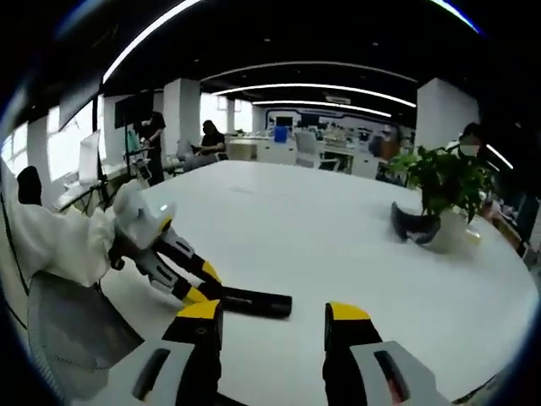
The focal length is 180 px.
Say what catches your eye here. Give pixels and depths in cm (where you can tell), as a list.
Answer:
- potted green plant [444, 182]
- white sleeve [51, 241]
- remote [258, 304]: 22.9 cm

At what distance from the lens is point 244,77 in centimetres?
352.8

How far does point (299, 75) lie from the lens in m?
3.363

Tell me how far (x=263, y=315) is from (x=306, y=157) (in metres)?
2.153

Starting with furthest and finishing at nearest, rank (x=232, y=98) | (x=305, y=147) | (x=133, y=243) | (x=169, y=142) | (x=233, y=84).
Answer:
(x=232, y=98), (x=233, y=84), (x=169, y=142), (x=305, y=147), (x=133, y=243)

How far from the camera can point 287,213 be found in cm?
52.3

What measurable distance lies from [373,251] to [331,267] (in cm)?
13.0

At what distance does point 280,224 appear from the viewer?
1.533ft

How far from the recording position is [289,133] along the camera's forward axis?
3.398m

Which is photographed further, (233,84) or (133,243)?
(233,84)

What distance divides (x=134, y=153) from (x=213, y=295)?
1971mm

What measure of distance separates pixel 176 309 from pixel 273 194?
1.713 ft

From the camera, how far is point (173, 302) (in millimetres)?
233

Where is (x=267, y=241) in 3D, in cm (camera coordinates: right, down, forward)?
(-0.9, 5.4, 39.7)

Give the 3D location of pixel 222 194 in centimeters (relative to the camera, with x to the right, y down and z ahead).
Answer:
(-18.3, -8.4, 64.9)

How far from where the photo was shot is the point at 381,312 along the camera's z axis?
220mm

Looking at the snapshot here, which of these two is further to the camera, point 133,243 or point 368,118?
point 368,118

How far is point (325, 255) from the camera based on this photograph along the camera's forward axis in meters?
0.356
